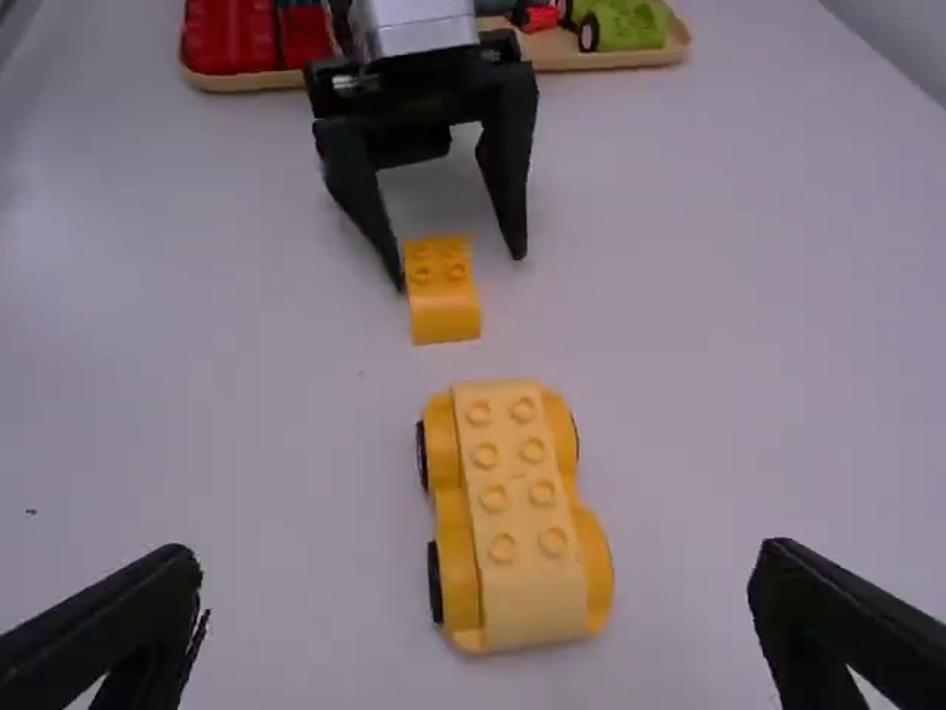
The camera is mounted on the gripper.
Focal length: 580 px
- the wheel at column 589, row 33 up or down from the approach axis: Up.
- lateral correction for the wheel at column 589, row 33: Right.
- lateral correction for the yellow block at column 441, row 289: Left.
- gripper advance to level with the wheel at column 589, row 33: 418 millimetres.
